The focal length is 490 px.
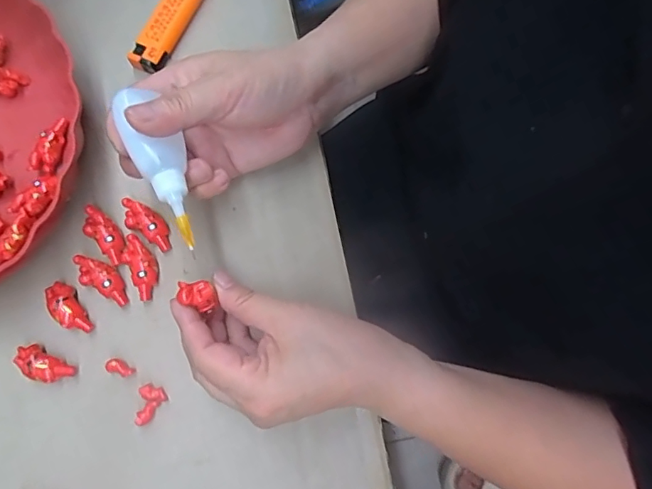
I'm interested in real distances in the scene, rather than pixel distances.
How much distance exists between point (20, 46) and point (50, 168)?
0.321 ft

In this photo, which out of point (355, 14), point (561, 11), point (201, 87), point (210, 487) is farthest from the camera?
point (355, 14)

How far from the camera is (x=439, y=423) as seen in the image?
27.2 cm

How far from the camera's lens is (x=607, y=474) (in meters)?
0.274

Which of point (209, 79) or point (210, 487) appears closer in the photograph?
point (209, 79)

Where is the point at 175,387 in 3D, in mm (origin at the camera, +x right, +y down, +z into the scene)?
(-95, 90, 302)

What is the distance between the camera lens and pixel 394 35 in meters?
0.329

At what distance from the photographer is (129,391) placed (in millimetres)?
302

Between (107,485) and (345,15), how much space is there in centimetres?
33.3

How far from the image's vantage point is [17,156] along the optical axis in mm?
333

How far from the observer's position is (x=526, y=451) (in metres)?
0.281

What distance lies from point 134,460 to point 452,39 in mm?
329

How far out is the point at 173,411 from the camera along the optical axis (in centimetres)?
29.9

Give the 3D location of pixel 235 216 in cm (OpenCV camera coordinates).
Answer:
(-6.1, -1.9, 32.3)

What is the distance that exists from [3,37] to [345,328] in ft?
1.037

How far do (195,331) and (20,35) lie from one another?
25.6cm

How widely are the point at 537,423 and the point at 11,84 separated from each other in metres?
0.402

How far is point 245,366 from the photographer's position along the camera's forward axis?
24.4cm

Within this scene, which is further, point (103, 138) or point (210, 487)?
point (103, 138)

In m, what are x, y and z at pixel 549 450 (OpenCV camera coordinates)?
(0.123, 0.113, 0.279)

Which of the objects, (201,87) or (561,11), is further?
(201,87)

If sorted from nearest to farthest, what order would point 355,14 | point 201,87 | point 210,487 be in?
1. point 201,87
2. point 210,487
3. point 355,14

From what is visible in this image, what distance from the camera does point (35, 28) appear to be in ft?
1.076
